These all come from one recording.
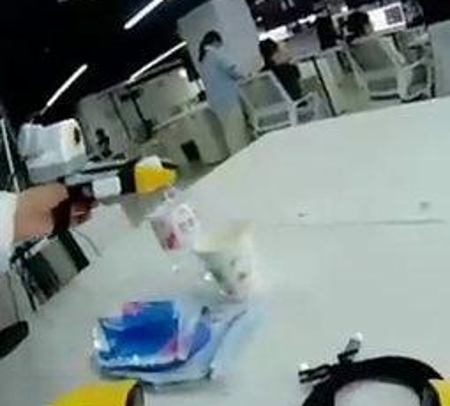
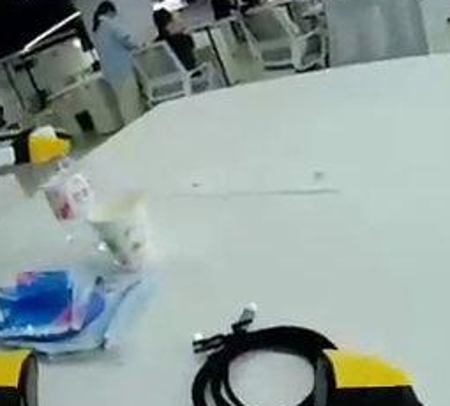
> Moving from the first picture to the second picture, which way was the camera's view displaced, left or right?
right
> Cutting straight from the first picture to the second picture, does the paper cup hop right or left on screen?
left
